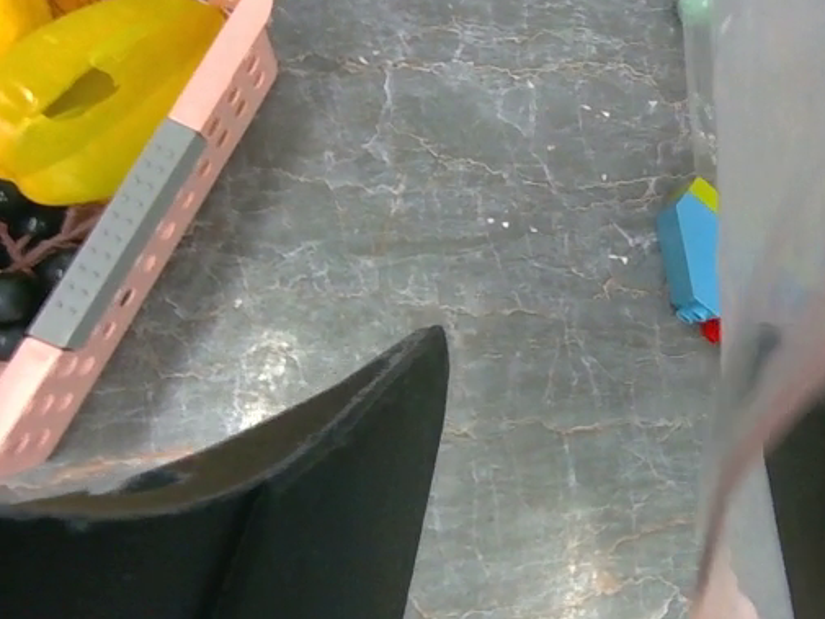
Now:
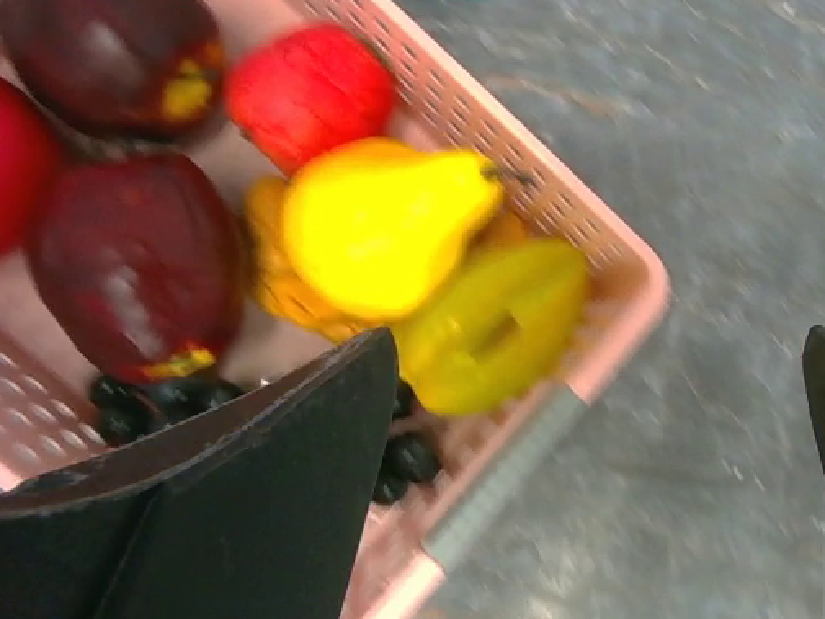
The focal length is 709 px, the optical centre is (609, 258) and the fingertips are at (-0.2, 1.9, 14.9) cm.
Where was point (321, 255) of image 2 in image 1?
out of view
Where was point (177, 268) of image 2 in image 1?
out of view
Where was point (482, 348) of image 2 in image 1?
[65, 106]
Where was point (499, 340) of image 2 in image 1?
[92, 98]
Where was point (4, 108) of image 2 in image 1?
out of view
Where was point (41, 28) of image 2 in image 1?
out of view
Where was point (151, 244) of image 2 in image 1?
out of view
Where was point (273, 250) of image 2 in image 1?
out of view
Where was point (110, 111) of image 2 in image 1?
out of view
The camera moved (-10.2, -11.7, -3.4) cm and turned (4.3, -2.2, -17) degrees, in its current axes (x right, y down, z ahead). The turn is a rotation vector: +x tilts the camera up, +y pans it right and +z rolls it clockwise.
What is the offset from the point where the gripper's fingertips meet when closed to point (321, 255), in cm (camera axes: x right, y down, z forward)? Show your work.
Same point in image 1: out of view, so can't triangulate
Depth ≈ 26.0 cm
Right of the camera = (x − centre x) × depth / focal length = (321 − 609) × 26.0 / 709 = -10.6 cm
Down from the camera = (y − centre y) × depth / focal length = (255 − 258) × 26.0 / 709 = -0.1 cm
From the fingertips = (right, down, depth) − fingertips = (-10.6, -0.1, 26.0) − (-0.2, 1.9, 14.9) = (-10.4, -2.0, 11.1) cm
Would closing now pinch that exact spot? no
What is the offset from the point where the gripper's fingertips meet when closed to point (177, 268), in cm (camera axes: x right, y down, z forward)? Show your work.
Same point in image 1: out of view, so can't triangulate
Depth ≈ 25.4 cm
Right of the camera ≈ -15.7 cm
Down from the camera ≈ 0.4 cm
From the fingertips = (right, down, depth) − fingertips = (-15.7, 0.4, 25.4) − (-0.2, 1.9, 14.9) = (-15.5, -1.5, 10.5) cm
Would closing now pinch that exact spot? no
